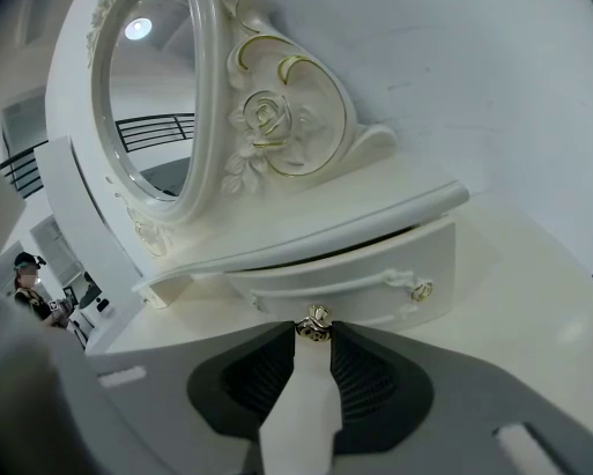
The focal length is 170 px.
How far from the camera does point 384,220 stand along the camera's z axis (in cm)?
8.3

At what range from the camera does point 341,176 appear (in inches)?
8.14

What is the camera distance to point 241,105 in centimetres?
19.5

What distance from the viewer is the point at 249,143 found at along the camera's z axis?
0.735 ft

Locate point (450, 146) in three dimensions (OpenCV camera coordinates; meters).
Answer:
(0.191, -0.118, 0.158)

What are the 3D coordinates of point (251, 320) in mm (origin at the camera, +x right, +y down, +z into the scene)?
(-62, 110, 219)

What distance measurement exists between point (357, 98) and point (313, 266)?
20.8 cm

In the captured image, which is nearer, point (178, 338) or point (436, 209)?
point (436, 209)

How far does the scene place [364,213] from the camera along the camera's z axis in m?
0.09

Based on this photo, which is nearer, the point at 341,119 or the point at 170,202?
the point at 341,119

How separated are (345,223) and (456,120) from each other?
22.1 centimetres

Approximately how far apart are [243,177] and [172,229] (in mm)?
281

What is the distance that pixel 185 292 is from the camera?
42.5 centimetres

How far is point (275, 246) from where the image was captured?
0.12 meters

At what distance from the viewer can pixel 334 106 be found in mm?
164

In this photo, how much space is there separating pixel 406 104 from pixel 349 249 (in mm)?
202

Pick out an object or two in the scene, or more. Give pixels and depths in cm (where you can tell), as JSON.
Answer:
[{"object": "small gold knob", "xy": [314, 321]}, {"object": "small drawer", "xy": [372, 279], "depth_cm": 10.4}]

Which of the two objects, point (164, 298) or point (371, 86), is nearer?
point (371, 86)
